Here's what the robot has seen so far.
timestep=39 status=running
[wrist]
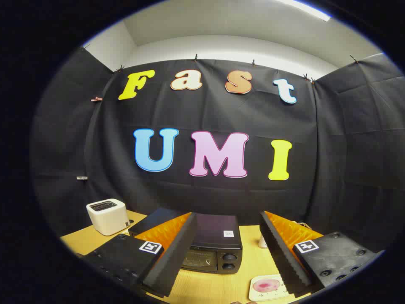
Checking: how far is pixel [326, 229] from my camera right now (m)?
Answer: 0.539m
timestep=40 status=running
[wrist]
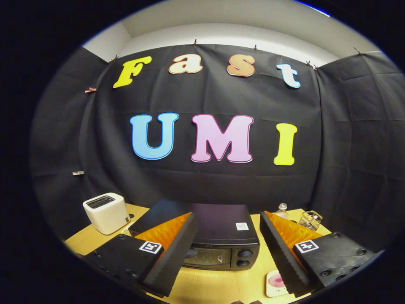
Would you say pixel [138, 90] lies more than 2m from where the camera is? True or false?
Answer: False
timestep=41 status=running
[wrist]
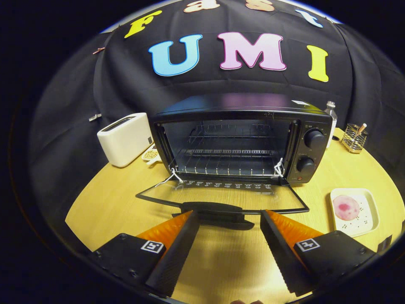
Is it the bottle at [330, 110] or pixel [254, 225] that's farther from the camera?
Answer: The bottle at [330, 110]
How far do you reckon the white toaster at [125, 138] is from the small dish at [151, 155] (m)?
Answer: 0.119m
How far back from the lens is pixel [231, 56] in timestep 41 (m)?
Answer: 0.556m
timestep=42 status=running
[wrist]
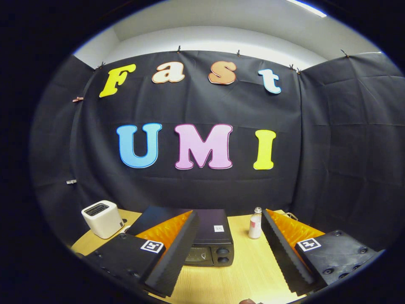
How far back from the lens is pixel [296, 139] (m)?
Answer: 0.906m
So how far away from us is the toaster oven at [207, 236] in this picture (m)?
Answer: 0.322m
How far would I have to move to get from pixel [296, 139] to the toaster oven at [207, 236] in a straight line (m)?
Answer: 1.009m
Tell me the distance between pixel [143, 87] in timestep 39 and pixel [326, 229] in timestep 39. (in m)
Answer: 1.935m
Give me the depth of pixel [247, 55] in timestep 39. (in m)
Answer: 1.007m
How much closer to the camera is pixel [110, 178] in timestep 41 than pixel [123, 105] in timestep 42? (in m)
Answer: 0.412m
